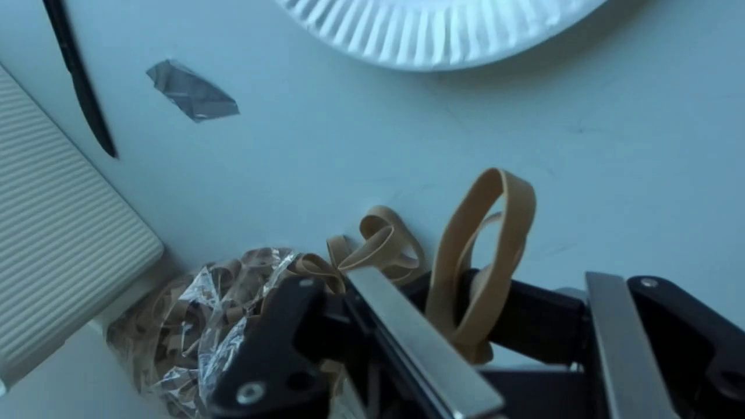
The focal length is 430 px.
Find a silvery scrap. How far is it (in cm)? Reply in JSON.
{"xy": [192, 89], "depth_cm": 30.8}
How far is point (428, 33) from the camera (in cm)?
21.4
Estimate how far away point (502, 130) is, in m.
0.23
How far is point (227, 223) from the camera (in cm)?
36.8
